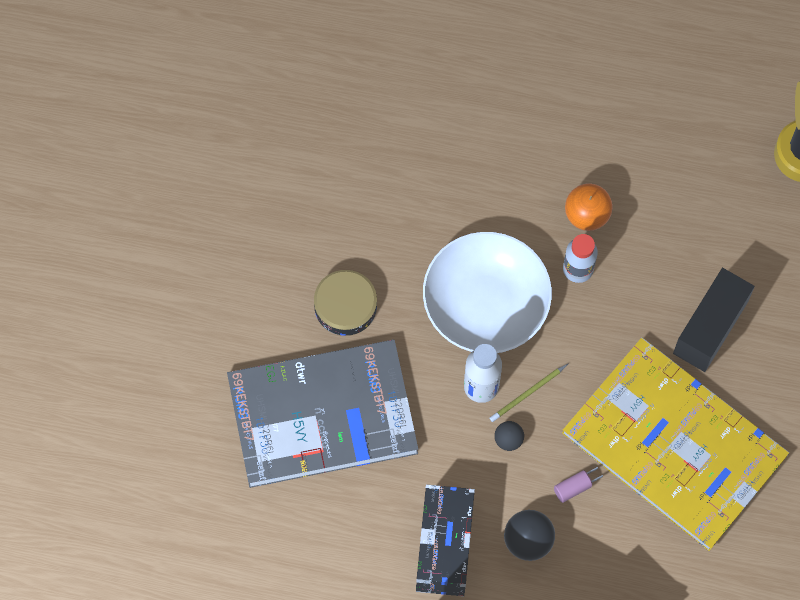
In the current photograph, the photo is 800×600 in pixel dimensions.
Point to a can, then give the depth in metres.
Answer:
(345, 302), 3.363 metres

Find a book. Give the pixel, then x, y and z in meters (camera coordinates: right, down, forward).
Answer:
(322, 413), at (-0.103, 0.151, 3.324)

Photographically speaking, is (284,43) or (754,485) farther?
(284,43)

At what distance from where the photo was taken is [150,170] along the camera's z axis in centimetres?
346.0

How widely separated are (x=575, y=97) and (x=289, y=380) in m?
0.58

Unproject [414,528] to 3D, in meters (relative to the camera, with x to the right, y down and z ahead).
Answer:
(0.019, 0.301, 3.299)

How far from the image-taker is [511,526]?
10.643ft

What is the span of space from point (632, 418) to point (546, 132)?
432mm

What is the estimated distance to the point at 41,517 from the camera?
10.832ft

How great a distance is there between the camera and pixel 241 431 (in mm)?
3315

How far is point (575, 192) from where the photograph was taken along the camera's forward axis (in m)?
3.40

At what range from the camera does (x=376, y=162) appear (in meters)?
3.47

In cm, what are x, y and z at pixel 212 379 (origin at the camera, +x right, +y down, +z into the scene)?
(-25.2, 10.7, 336.4)

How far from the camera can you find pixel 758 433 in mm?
3325

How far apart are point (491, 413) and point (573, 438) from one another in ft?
0.38

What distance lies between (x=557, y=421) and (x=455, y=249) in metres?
0.27

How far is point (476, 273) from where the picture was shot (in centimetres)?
340.9
